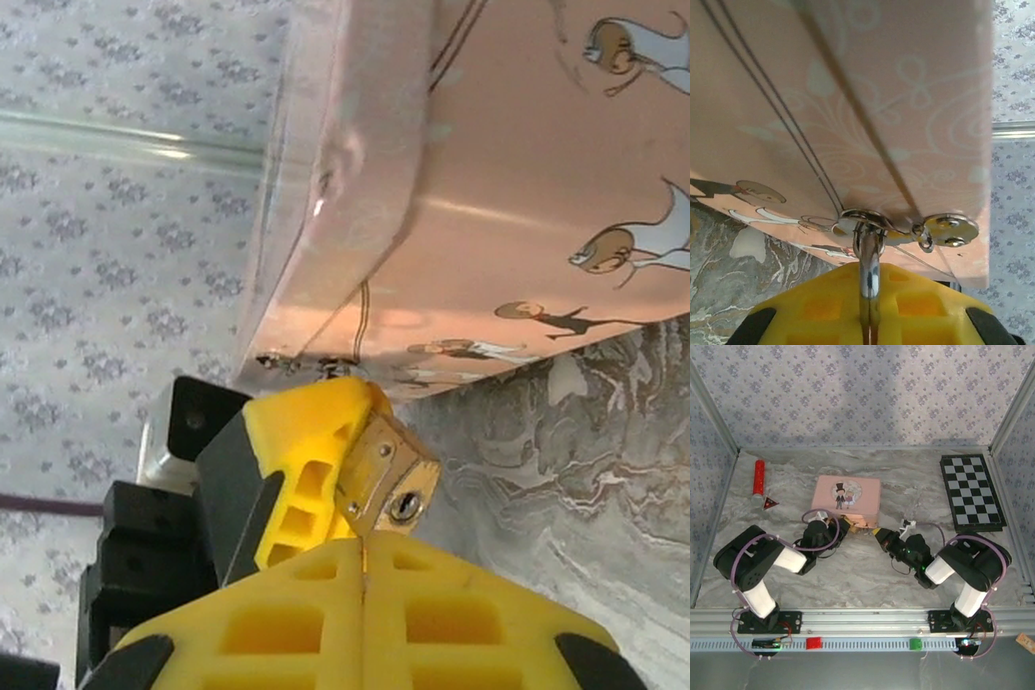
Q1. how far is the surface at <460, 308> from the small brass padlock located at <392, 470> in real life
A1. ~4.8 cm

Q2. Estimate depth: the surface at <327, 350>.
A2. ~18.5 cm

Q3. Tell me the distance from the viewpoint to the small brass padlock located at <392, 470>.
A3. ~16.2 cm

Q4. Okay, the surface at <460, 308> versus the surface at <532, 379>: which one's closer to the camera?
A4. the surface at <460, 308>

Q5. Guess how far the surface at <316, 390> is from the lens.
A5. ~18.8 cm

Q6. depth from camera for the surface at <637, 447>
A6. ~16.3 cm

